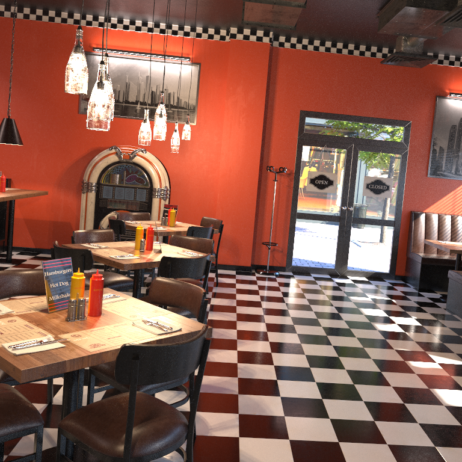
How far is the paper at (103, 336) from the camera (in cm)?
242.7
